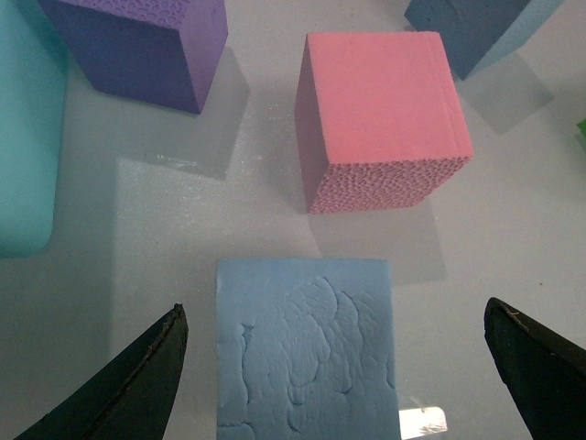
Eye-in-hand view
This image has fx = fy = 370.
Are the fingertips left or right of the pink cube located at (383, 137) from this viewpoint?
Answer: Left.
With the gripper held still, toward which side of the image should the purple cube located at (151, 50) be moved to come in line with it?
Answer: Right.
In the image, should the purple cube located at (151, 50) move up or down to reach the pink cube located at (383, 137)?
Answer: Down.
